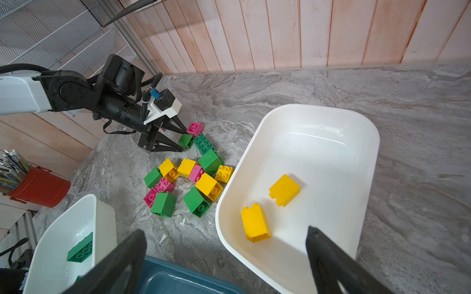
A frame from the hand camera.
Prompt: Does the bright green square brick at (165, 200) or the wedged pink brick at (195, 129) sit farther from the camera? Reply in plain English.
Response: I'd go with the wedged pink brick.

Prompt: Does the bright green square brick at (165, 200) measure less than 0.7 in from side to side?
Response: Nope.

